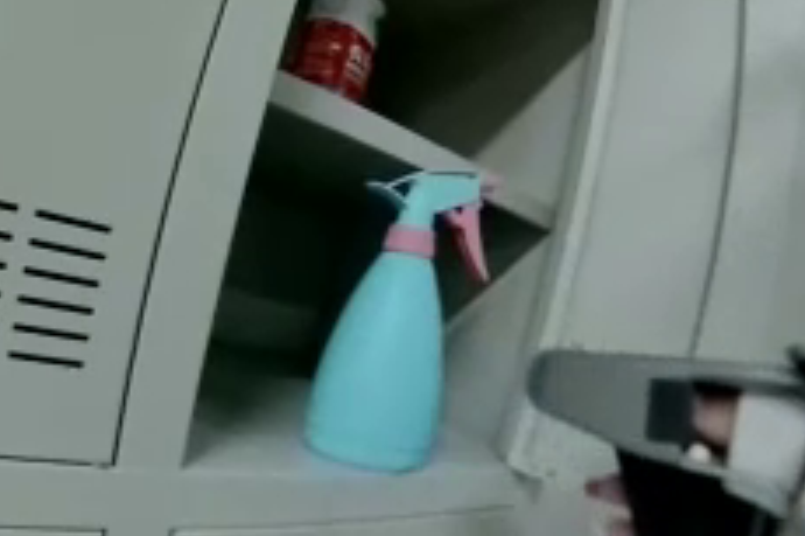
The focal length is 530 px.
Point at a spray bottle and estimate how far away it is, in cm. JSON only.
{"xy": [383, 366], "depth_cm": 29.7}
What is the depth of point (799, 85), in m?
0.266
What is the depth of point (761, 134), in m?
0.280
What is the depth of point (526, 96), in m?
0.452
